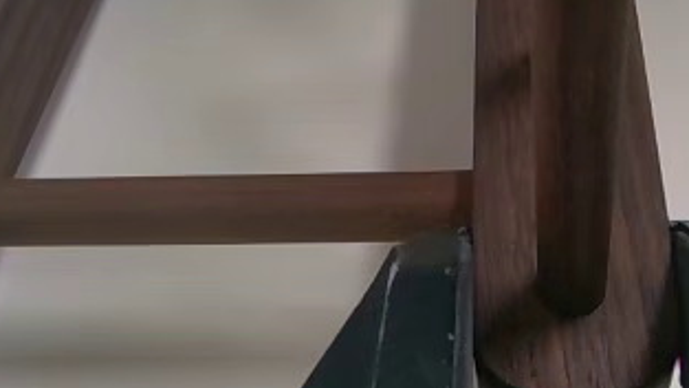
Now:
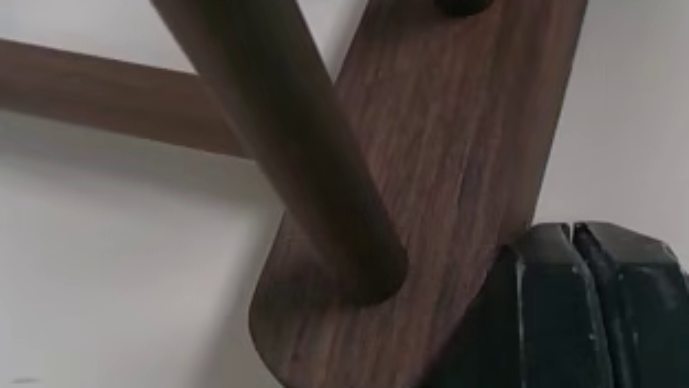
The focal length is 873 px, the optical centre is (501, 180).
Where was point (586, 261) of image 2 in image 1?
on the gripper
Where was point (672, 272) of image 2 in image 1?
on the gripper
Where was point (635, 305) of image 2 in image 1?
on the gripper
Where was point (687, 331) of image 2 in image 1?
on the gripper
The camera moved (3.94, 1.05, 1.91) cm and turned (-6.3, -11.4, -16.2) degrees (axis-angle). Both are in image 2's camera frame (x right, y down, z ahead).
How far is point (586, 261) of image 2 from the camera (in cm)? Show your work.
In image 1: it moves with the camera, so can't triangulate
Depth by eye ≈ 8.9 cm
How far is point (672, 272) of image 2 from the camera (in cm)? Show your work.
In image 1: it moves with the camera, so can't triangulate
Depth by eye ≈ 8.3 cm
